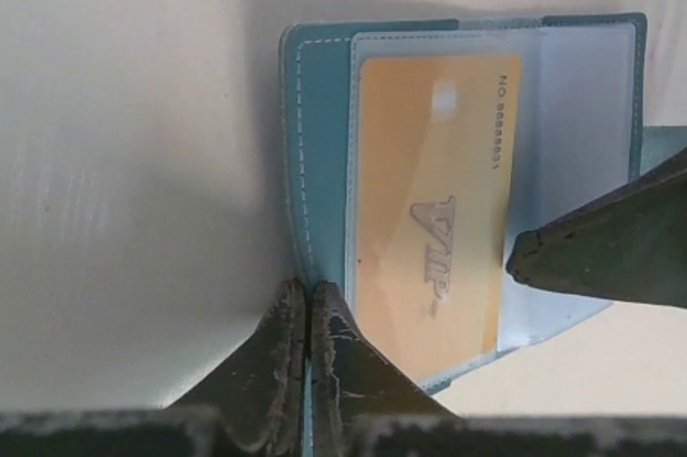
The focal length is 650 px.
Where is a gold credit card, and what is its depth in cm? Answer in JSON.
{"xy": [435, 100], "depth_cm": 15.8}
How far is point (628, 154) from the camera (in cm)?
22.1
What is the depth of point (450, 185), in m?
0.167
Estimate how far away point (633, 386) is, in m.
0.275
